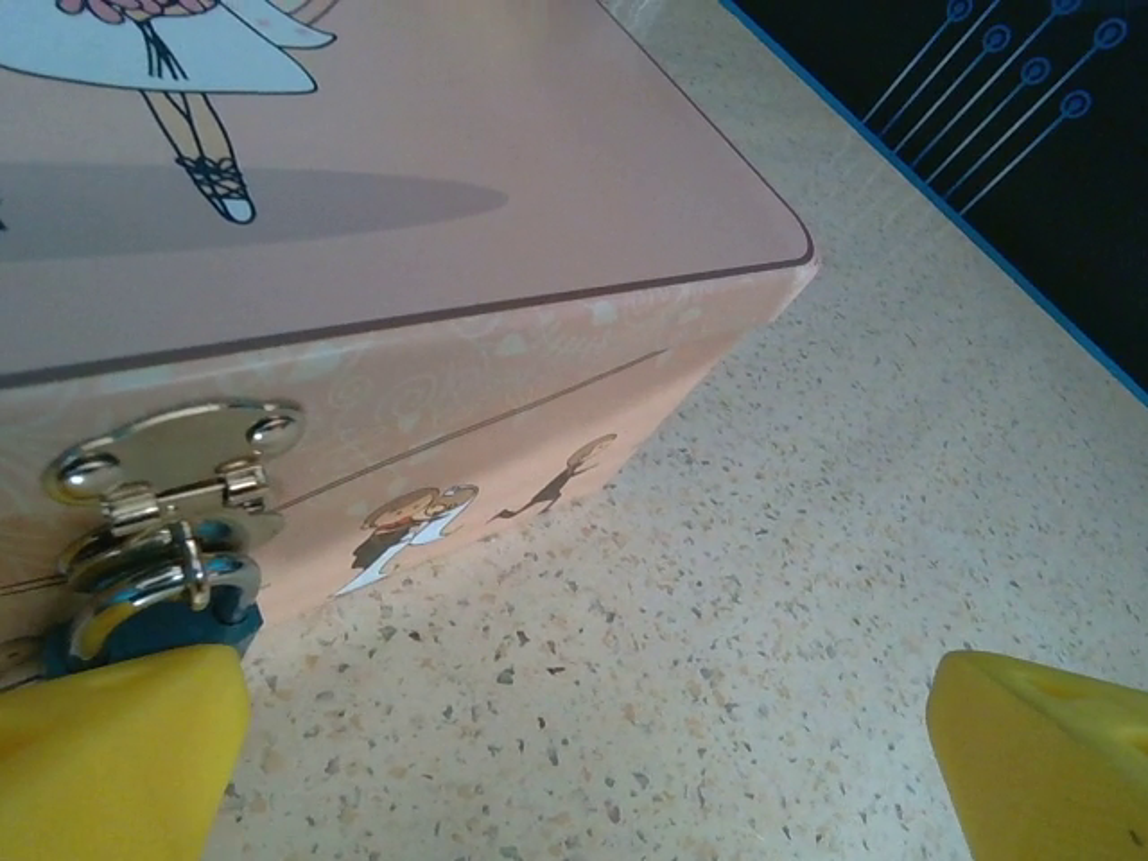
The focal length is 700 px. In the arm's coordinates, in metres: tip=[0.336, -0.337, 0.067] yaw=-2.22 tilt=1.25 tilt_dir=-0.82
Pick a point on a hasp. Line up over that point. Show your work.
Hasp: pixel (171, 447)
Going straight down, the gripper lands at: (450, 788)
Error right in the picture ≈ -0.054 m
Error up in the picture ≈ 0.004 m
Picture right, in the arm's axes = (cos(yaw), sin(yaw)) = (cos(-2.22), sin(-2.22)) = (-0.605, -0.797)
Picture up, in the arm's axes = (-sin(yaw), cos(yaw)) = (0.797, -0.605)
Move = error right * picture right + error up * picture up = -0.054 * (-0.605, -0.797) + 0.004 * (0.797, -0.605) = (0.036, 0.041) m
New position = tip + move = (0.336, -0.337) + (0.036, 0.041) = (0.372, -0.296) m
Length of the move = sqrt(0.036^2 + 0.041^2) = 0.055 m
Lined up before moving (within 0.02 m)? 0.055 >= 0.02, so no
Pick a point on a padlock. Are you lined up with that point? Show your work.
Padlock: pixel (160, 601)
Going straight down, the gripper lands at: (450, 788)
Error right in the picture ≈ -0.052 m
Error up in the picture ≈ -0.001 m
Picture right, in the arm's axes = (cos(yaw), sin(yaw)) = (cos(-2.22), sin(-2.22)) = (-0.605, -0.797)
Picture up, in the arm's axes = (-sin(yaw), cos(yaw)) = (0.797, -0.605)
Move = error right * picture right + error up * picture up = -0.052 * (-0.605, -0.797) + (-0.001) * (0.797, -0.605) = (0.031, 0.042) m
New position = tip + move = (0.336, -0.337) + (0.031, 0.042) = (0.367, -0.295) m
Length of the move = sqrt(0.031^2 + 0.042^2) = 0.052 m
Lined up (within 0.02 m)? 0.052 >= 0.02, so no
